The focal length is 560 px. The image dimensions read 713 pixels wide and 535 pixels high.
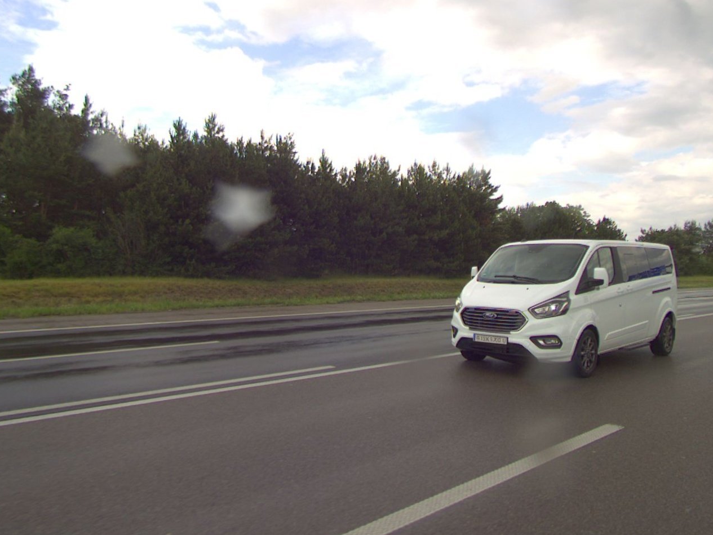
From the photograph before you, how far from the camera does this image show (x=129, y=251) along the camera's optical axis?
2537cm

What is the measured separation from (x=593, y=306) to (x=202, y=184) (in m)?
24.2

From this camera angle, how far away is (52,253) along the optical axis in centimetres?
2450

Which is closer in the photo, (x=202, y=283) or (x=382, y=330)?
(x=382, y=330)

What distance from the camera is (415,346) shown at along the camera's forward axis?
10.6 metres

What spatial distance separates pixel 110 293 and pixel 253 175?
10.5 m

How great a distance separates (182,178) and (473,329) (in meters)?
21.2

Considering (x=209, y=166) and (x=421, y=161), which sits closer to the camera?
(x=209, y=166)

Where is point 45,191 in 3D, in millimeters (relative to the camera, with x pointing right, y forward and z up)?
(-16072, 27552, 3759)

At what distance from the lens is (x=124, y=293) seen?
2158cm

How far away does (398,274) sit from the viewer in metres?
39.0

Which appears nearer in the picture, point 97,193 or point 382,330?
point 382,330

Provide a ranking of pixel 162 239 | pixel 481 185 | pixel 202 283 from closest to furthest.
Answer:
1. pixel 202 283
2. pixel 162 239
3. pixel 481 185

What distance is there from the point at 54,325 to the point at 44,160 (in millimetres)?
15873

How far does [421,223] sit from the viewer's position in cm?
4166

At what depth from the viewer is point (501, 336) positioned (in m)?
8.48

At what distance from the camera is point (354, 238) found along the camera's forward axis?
123ft

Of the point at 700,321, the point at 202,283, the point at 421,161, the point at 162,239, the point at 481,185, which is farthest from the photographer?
the point at 481,185

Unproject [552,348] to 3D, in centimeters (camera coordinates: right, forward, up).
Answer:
(269, 806, -108)

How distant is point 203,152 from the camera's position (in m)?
31.9

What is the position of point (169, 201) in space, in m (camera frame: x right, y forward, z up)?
(-8.81, 25.78, 3.00)

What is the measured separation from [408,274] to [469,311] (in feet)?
100

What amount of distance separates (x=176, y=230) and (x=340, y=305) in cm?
991
